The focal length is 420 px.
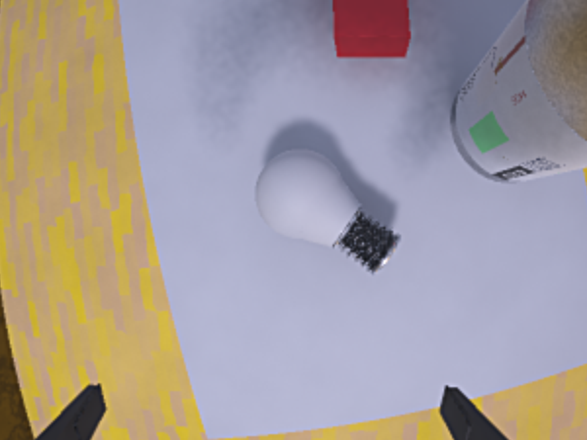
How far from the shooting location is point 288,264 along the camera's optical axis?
0.241 metres

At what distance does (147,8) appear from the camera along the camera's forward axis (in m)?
0.255

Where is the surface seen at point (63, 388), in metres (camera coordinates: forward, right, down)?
(0.270, -0.174, 0.128)

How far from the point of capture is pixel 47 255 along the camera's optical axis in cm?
26.9

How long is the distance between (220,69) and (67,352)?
8.91 inches

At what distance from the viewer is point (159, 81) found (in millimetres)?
253

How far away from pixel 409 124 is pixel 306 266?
10.1 centimetres

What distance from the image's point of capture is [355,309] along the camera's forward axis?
0.235 meters

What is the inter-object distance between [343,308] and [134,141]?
16.7 cm

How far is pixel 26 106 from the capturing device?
27.2cm

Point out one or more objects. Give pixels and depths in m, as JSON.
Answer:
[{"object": "bulb", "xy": [319, 208], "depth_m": 0.197}]

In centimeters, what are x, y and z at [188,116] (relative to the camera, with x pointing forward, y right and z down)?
(25.0, -6.4, -6.4)

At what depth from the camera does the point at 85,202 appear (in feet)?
0.863

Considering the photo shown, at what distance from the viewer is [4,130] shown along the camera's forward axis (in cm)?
27.6
